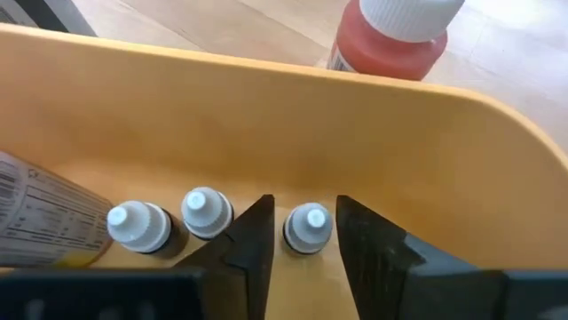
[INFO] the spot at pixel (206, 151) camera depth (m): 0.12
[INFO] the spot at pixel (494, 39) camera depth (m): 0.20
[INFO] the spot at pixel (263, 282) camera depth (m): 0.08
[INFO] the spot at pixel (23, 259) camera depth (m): 0.09
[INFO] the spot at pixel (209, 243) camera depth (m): 0.07
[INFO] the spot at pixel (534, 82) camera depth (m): 0.18
